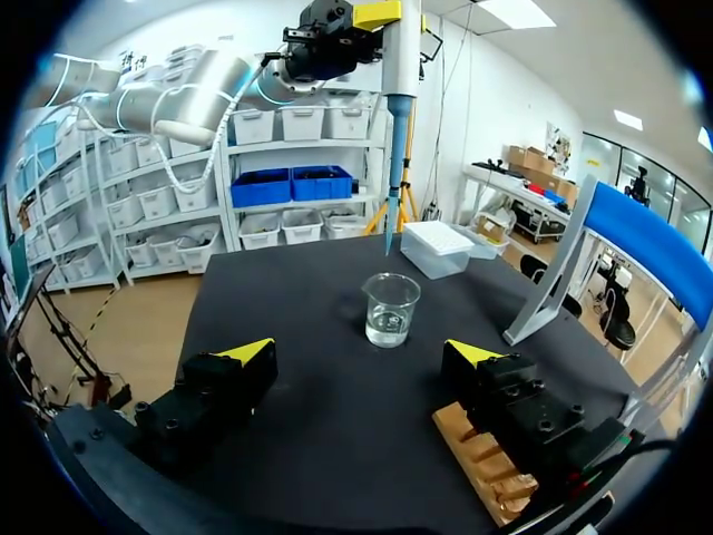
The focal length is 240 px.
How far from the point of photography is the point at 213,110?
0.239m

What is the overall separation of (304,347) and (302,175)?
5.659ft

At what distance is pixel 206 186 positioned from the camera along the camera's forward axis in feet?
4.502

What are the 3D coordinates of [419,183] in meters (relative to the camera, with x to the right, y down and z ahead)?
(0.629, -0.833, 2.400)

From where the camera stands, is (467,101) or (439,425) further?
(467,101)

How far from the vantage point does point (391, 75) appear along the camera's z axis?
0.142 metres

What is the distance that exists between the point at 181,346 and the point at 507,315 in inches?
59.81

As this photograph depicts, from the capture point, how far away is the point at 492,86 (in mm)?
2012

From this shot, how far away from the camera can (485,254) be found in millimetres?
473

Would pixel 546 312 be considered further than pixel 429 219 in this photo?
No

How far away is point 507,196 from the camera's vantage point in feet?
9.017

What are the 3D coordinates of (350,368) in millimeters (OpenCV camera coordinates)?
(-14, 133, 269)

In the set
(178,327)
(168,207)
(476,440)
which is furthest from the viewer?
(168,207)

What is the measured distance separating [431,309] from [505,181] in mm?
1977

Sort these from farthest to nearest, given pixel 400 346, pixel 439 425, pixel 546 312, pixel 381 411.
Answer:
pixel 546 312
pixel 400 346
pixel 381 411
pixel 439 425

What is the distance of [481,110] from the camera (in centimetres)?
215.8

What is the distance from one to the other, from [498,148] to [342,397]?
336.9 centimetres

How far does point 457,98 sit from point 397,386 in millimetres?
2825

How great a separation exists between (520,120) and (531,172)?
0.870m

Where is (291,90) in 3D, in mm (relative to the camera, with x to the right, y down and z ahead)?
(-99, -241, 260)

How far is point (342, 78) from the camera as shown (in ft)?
4.172

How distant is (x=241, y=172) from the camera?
1778 millimetres

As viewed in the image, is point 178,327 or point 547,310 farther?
point 178,327
